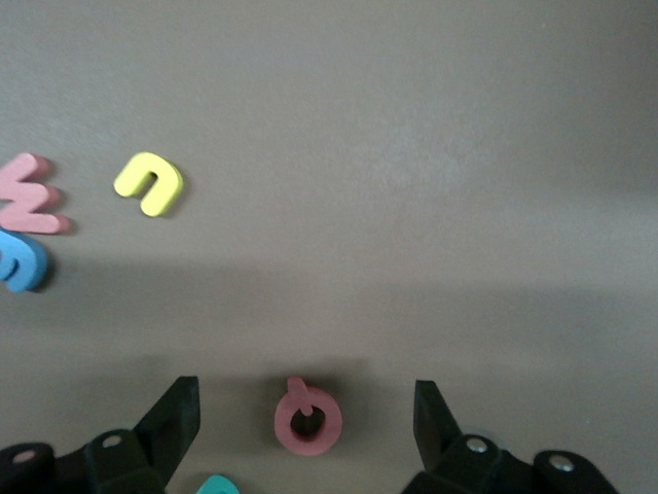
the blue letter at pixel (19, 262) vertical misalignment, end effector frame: up by 56 millimetres
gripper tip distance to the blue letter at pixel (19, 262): 140 millimetres
